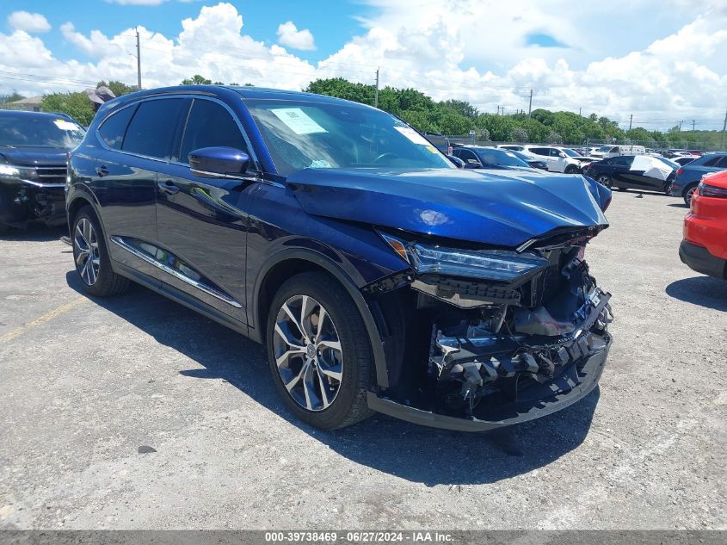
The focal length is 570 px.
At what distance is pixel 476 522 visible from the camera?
2471 mm

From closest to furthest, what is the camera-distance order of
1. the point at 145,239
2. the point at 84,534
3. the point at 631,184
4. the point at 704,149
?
the point at 84,534, the point at 145,239, the point at 631,184, the point at 704,149

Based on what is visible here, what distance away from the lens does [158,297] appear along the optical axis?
5551 millimetres

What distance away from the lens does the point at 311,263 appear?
3102 mm

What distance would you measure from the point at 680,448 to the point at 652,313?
2613 millimetres

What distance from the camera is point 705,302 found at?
588 cm

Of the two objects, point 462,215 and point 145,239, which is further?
point 145,239

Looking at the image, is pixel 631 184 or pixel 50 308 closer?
pixel 50 308

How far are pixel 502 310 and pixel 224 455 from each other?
61.7 inches

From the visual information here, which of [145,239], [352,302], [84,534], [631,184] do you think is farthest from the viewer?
[631,184]

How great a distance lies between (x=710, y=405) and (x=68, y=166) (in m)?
5.72

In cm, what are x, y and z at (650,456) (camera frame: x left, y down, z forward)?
(-151, 97, 302)

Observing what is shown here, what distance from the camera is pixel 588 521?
8.21 feet

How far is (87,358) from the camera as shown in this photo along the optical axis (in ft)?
13.4

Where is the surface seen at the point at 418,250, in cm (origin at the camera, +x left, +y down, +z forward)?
(-25, -10, 259)

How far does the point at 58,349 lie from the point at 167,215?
1286mm

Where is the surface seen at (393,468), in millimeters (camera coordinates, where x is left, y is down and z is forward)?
(-150, 976, 2857)

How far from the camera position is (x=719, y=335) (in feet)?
16.0

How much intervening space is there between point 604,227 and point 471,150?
15.5 metres

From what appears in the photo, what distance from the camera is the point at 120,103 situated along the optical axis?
16.9ft

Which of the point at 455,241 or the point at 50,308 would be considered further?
the point at 50,308

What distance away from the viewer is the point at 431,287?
8.41 feet

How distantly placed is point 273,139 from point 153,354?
1.83m
